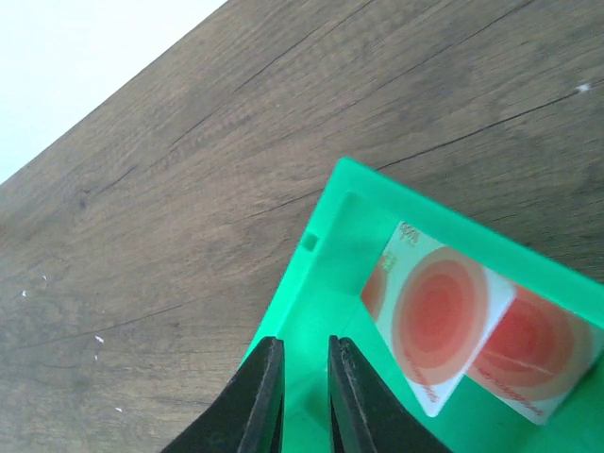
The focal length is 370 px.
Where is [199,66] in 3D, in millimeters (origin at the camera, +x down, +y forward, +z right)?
(-131, 300, -82)

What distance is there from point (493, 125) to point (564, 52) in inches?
1.62

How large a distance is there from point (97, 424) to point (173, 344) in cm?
15.2

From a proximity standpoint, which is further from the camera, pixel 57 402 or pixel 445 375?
pixel 57 402

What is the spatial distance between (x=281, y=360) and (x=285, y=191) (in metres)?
0.174

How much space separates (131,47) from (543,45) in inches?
12.15

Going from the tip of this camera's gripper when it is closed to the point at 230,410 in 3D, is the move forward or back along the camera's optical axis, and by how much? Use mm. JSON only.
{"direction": "back", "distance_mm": 36}

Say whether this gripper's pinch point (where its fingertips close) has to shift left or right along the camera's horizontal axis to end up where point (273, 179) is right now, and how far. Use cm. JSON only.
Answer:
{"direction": "left", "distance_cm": 2.0}

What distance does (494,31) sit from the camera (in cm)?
18.2

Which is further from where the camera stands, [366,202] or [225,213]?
[225,213]

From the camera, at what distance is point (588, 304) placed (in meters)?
0.098

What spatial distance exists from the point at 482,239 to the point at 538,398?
8.8cm

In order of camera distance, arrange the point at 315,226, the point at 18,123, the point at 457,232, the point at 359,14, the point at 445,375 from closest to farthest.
1. the point at 457,232
2. the point at 315,226
3. the point at 445,375
4. the point at 359,14
5. the point at 18,123

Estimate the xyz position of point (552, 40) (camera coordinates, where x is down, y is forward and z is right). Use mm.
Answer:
(-86, 168, 116)

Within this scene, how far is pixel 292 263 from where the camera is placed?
148 millimetres

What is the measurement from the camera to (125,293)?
34.7 cm

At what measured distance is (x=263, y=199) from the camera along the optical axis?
0.850ft

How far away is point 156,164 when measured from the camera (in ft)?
1.072

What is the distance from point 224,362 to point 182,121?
0.651 feet

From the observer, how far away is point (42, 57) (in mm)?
308

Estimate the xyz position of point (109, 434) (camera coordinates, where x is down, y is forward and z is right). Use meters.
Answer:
(0.203, 0.355, -0.185)

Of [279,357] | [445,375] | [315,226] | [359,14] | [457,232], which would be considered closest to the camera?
[279,357]

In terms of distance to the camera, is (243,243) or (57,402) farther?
(57,402)

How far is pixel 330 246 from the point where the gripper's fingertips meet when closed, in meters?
0.059

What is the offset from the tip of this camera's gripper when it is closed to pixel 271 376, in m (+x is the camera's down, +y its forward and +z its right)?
(-0.005, -0.022, -0.007)

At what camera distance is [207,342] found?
0.938 feet

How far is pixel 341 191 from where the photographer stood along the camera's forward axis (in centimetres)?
13.7
